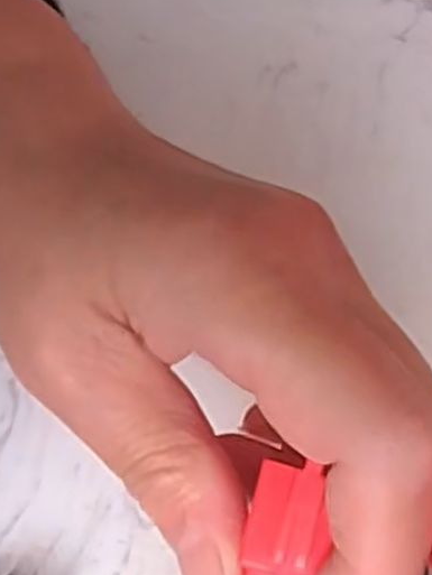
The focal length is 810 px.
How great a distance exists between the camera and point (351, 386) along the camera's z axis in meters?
0.130

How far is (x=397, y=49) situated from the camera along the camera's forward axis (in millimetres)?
321

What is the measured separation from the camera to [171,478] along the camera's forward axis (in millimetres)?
155

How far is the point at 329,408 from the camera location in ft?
0.427

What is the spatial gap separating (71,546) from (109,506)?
14 mm

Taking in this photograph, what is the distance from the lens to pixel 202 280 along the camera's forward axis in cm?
14.0

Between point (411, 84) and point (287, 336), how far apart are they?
207mm

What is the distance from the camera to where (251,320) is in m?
0.137

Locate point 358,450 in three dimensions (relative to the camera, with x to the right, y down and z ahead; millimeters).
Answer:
(22, 24, 129)

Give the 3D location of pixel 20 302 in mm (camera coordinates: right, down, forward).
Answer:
(-38, 3, 160)

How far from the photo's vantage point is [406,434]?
0.127 meters

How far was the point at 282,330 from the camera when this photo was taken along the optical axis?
13.5cm

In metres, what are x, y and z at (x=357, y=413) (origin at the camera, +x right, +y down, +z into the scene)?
(0.022, 0.019, 0.129)

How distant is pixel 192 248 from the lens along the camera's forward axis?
14.2 cm
